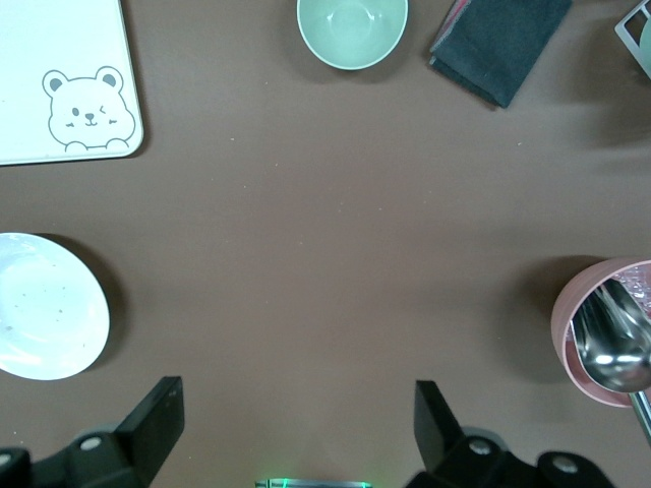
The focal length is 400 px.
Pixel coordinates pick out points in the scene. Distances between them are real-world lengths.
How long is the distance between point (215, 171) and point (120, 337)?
0.30m

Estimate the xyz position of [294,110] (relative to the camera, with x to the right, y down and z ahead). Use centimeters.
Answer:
(-4.3, -17.3, 50.3)

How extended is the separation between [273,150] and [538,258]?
393 mm

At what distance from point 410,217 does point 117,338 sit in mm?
472

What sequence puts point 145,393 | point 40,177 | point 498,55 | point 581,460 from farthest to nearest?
1. point 145,393
2. point 40,177
3. point 498,55
4. point 581,460

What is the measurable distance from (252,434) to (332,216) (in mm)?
382

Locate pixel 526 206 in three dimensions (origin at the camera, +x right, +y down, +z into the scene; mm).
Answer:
(267, -52, 527)

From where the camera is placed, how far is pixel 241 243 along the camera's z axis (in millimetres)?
551

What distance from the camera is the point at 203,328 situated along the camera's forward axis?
58.7 cm

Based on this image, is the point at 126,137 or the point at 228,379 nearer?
the point at 126,137

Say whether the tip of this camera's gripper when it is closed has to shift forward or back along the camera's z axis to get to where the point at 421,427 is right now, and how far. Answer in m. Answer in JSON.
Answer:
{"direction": "back", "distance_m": 0.028}

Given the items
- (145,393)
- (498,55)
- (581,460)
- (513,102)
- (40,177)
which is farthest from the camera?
(145,393)

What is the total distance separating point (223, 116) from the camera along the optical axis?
19.97 inches

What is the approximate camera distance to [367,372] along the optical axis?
1.964ft

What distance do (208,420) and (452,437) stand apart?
0.61m

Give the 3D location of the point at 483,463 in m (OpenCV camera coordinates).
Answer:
(0.039, 0.055, 0.098)

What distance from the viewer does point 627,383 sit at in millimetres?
492

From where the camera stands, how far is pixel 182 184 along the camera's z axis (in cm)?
53.2

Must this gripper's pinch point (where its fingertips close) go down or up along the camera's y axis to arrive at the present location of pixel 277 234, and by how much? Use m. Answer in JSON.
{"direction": "up", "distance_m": 0.075}

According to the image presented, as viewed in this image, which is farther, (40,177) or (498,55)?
(40,177)

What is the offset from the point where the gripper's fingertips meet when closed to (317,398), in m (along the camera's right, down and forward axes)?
(-0.005, 0.178, 0.449)

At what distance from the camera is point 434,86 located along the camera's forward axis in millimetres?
491

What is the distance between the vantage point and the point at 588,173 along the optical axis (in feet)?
1.68

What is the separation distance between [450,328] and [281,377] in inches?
10.45

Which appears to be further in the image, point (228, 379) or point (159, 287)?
point (228, 379)

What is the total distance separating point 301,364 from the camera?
0.60 metres

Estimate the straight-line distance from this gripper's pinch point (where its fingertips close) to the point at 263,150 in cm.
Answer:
40.5
